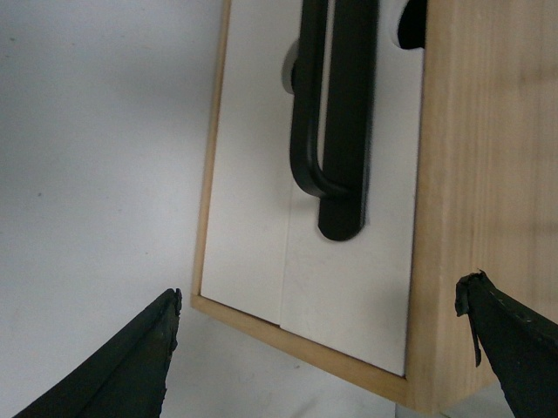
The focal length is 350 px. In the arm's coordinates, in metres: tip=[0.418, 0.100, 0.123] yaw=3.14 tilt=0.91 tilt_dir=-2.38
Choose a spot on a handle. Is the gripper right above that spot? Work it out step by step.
Handle: at (343, 131)
Going straight down, the gripper lands at: (94, 251)
Gap right in the image: about 0.059 m
Gap up in the image: about 0.065 m
Image right, in the arm's axes = (cos(yaw), sin(yaw)) = (cos(3.14), sin(3.14)) = (-1.000, 0.002)
Image up, in the arm's axes = (-sin(yaw), cos(yaw)) = (-0.002, -1.000)
Move = gap right * image right + gap up * image up = 0.059 * (-1.000, 0.002) + 0.065 * (-0.002, -1.000) = (-0.059, -0.065) m
Goal = tip + move = (0.418, 0.100) + (-0.059, -0.065) = (0.359, 0.035) m
Length of the move = sqrt((-0.059)^2 + (-0.065)^2) = 0.088 m
Lined up (within 0.02 m)? 0.088 >= 0.02, so no
